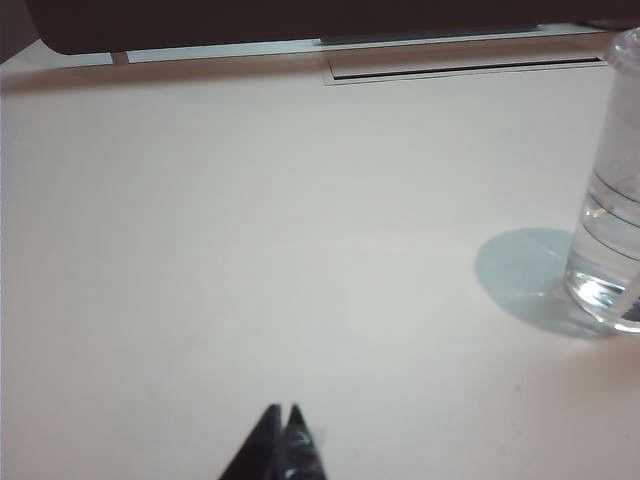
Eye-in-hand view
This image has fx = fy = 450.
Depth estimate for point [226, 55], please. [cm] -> 71.3 centimeters.
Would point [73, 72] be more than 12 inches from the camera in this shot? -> Yep.
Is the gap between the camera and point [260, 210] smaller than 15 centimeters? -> Nope.
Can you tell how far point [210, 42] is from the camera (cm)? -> 69.3 centimeters.
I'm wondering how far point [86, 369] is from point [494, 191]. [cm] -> 32.5 centimeters.
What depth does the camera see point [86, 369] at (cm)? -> 25.6 centimeters.
